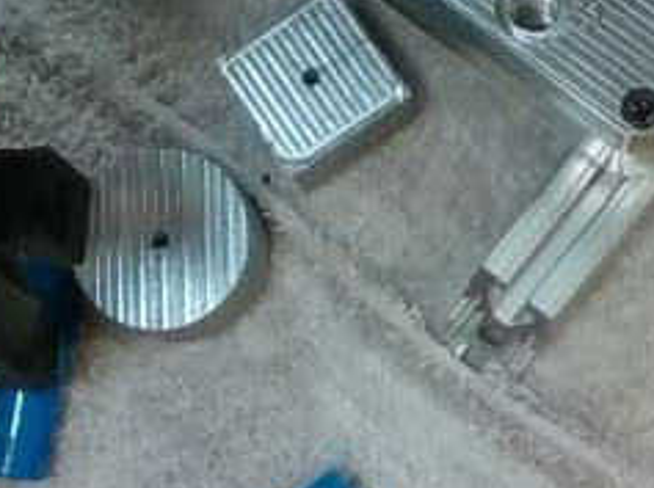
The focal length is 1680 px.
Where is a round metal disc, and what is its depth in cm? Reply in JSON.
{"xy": [177, 244], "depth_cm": 44.4}
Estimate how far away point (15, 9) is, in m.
0.49
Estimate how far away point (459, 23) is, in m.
0.42
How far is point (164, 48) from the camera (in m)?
0.48
